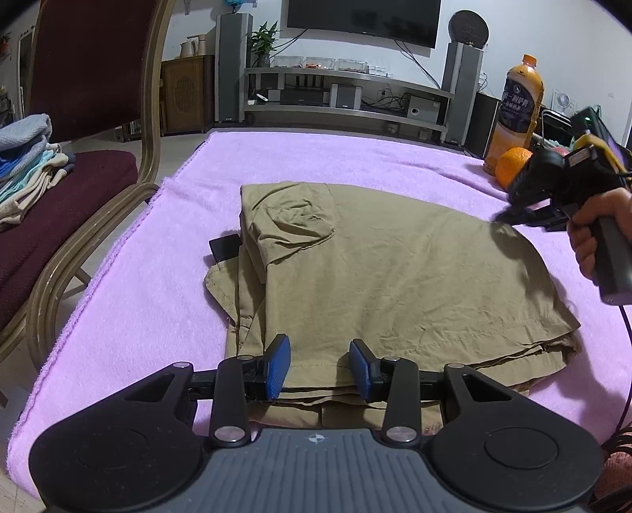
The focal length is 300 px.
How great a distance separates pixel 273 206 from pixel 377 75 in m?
2.334

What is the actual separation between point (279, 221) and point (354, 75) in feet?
7.195

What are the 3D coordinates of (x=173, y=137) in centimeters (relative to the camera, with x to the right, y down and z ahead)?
(-107.2, -106.0, 183.1)

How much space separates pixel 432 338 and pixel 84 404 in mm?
208

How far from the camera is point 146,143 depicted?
36.2 centimetres

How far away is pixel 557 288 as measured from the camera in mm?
247

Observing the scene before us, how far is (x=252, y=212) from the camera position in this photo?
197 mm

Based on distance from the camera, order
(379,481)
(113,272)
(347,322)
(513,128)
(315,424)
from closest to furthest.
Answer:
(379,481) < (315,424) < (347,322) < (113,272) < (513,128)

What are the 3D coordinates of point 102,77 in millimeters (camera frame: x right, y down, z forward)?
(-349, -329, 294)

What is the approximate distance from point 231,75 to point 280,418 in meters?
2.364

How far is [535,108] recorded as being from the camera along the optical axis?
0.384 metres

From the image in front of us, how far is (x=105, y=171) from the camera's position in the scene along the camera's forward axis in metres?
0.283

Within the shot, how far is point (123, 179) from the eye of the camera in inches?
12.09

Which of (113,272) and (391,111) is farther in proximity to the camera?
(391,111)

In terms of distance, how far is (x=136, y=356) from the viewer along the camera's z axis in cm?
15.5

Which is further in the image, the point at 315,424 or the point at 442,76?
the point at 442,76

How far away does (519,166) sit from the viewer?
1.313ft

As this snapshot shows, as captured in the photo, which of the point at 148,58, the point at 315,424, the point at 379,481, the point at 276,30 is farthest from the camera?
the point at 276,30

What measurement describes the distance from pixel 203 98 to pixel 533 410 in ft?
7.684

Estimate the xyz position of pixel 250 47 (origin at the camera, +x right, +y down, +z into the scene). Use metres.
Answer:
(-0.505, -1.758, 1.679)

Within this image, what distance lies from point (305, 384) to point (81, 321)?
0.174 meters

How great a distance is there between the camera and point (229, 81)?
1.786 meters
